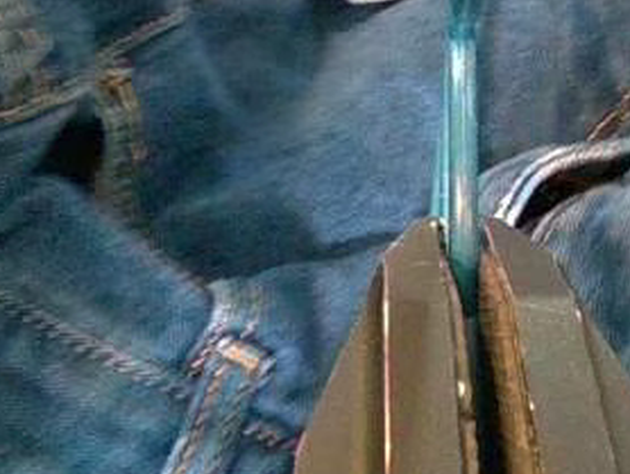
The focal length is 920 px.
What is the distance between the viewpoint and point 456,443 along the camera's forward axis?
7.3cm

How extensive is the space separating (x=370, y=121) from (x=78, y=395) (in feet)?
0.301

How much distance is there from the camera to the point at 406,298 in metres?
0.087

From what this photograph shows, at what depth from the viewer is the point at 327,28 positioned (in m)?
0.257

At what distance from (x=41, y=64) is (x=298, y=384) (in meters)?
0.076

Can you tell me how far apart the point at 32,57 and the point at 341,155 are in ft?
0.230

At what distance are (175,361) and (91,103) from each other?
2.51 inches

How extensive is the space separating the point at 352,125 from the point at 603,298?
4.05 inches

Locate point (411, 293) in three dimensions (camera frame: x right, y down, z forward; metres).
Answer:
(0.009, 0.005, 0.087)

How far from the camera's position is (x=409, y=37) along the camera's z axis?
0.230 meters

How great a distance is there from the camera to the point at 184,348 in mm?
160

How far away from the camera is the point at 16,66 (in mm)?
168

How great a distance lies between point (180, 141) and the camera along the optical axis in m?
0.218

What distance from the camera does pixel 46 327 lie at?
0.158m

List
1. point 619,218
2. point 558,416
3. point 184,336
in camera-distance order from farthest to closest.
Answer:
point 184,336, point 619,218, point 558,416

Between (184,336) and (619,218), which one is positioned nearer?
(619,218)

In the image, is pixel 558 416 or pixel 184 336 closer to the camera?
pixel 558 416

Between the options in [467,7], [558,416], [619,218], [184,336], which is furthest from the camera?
[184,336]

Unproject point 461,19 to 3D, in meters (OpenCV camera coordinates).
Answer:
(0.017, -0.025, 0.105)

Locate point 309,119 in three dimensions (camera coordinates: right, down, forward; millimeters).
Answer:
(-1, -29, 225)

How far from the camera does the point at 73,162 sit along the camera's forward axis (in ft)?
0.630

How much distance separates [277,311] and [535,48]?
0.083m

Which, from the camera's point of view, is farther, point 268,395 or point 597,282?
point 268,395
